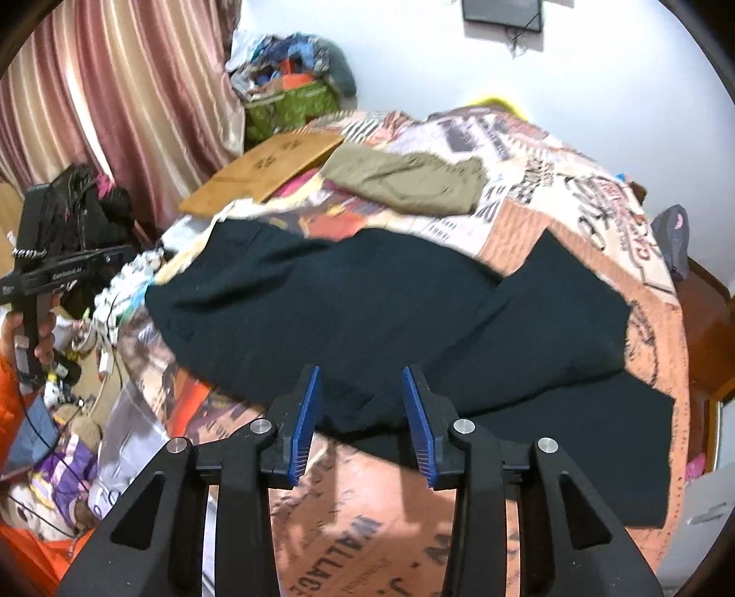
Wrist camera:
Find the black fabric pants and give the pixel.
x=349, y=312
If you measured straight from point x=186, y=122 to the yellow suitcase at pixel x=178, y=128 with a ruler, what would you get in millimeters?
Not in this picture.
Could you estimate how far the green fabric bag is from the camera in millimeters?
1299 mm.
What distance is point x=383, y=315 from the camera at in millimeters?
236 mm.
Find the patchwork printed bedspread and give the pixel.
x=574, y=220
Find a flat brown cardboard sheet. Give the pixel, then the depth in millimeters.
x=270, y=165, 743 mm
